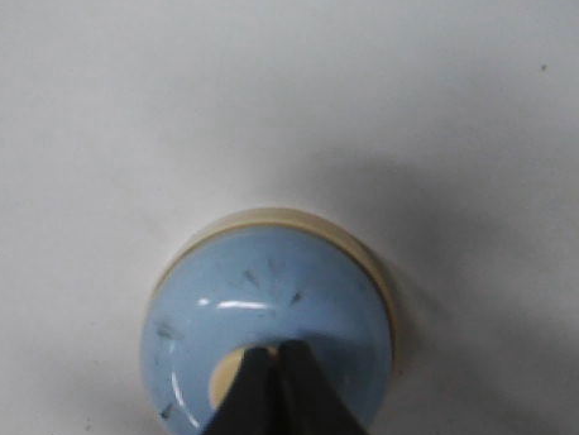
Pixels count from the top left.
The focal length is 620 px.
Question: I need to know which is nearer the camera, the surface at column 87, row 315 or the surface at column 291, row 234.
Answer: surface at column 291, row 234

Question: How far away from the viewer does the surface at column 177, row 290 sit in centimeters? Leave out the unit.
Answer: 13.4

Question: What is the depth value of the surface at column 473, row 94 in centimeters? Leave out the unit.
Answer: 15.3

